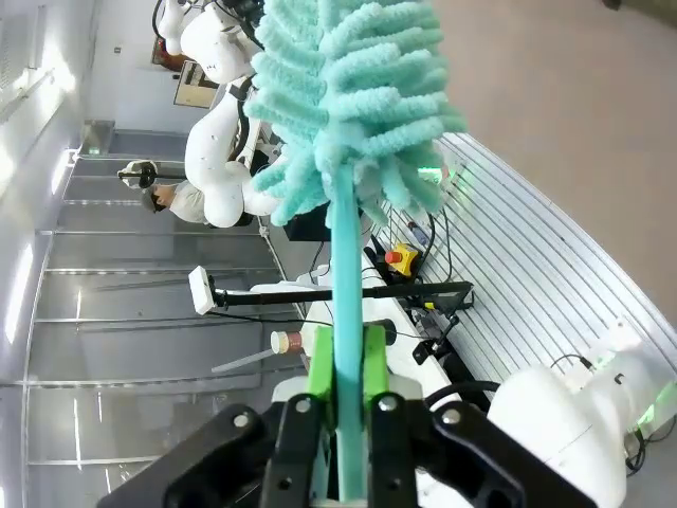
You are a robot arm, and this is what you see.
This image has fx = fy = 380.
<question>Could you figure out which of point (600,487) and point (141,313) is farther away?</question>
<answer>point (141,313)</answer>
<question>What's the distance between point (610,230) and point (87,214) (feet)? Digits only.</question>
<answer>15.9</answer>
<question>the depth at point (610,230) (feet)? Digits only.</question>
<answer>1.7</answer>
<question>camera to point (87,214) distance pls
Use feet. Digits only.</question>
<answer>12.7</answer>
<question>what is distance between point (141,313) and point (61,250)
Use feet. Digits only.</question>
<answer>4.0</answer>
<question>Estimate, in the real 3D scene, the distance from point (600,487) to point (54,293). Use feet. Digits only.</question>
<answer>13.2</answer>
<question>Could you figure out which of point (54,293) and point (459,311) is farther away?</question>
<answer>point (54,293)</answer>
<question>Camera-to-point (61,250) range (feet)? Digits only.</question>
<answer>10.9</answer>
